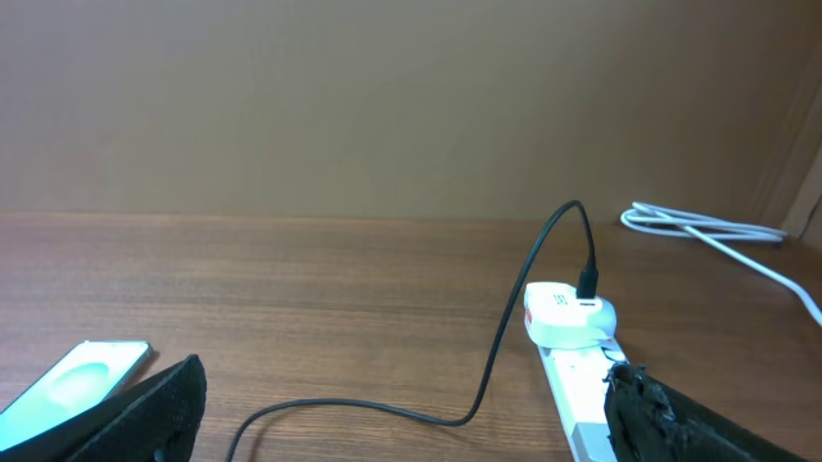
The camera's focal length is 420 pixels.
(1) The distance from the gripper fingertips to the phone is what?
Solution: 365mm in a straight line.
